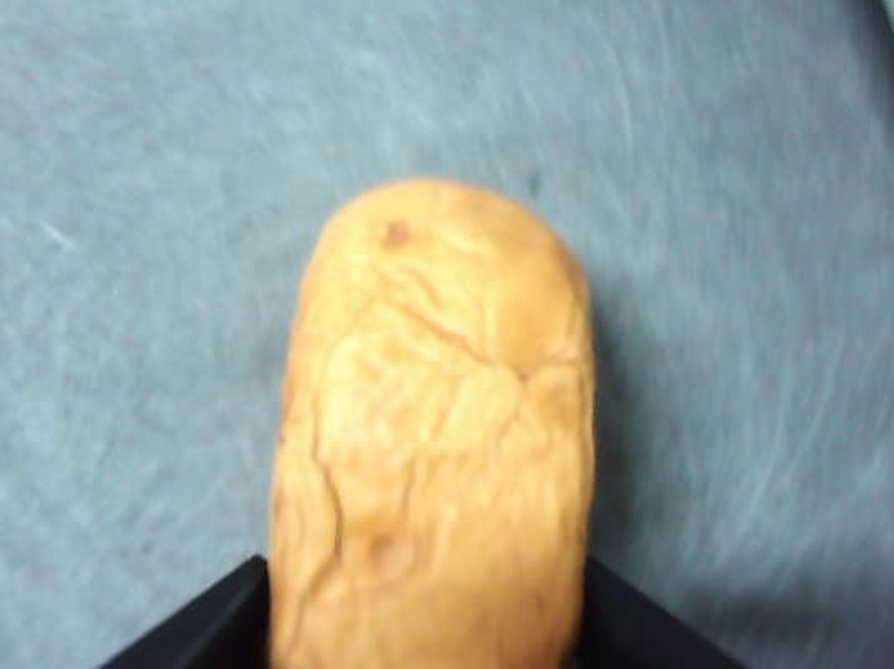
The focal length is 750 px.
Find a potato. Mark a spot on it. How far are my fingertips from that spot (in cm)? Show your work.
Where the fingertips would meet: pixel (421, 579), depth ≈ 12.3 cm
Potato: pixel (437, 460), depth ≈ 9.6 cm
Ahead = object depth - fingertip depth = 9.6 - 12.3 = -2.7 cm
Right of the fingertips ≈ 0.2 cm
Down from the fingertips ≈ -2.2 cm
Distance = sqrt(ahead^2 + right^2 + down^2) = sqrt((-2.7)^2 + 0.2^2 + (-2.2)^2) = 3.5 cm
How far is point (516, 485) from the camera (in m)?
0.097
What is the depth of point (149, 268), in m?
0.158
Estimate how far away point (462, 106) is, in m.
0.165
